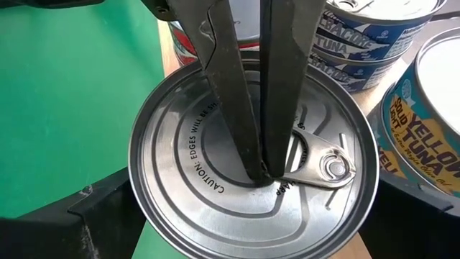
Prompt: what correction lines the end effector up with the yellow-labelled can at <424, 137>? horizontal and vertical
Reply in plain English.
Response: 7.2 cm right and 1.8 cm up, roughly.

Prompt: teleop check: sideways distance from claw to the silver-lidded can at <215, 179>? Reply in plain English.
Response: 1.5 cm left, approximately.

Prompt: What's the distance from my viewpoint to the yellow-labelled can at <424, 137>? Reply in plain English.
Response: Close to 9.8 cm.

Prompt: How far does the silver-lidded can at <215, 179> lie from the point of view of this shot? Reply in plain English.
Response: About 7.9 cm.

